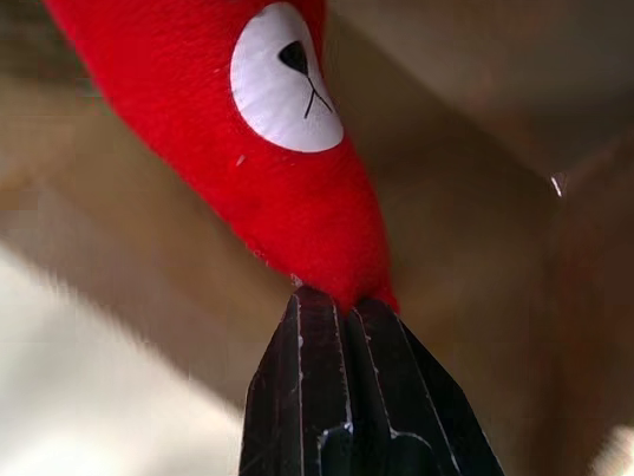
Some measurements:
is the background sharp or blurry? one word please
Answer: blurry
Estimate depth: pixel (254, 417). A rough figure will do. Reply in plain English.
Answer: Roughly 6 centimeters.
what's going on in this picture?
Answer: a dark gripper is pinching the end of a red plush toy that has a white oval patch with a little nose and mouth on it, over a blurry brown background.
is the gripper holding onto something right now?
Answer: yes, it's gripping something
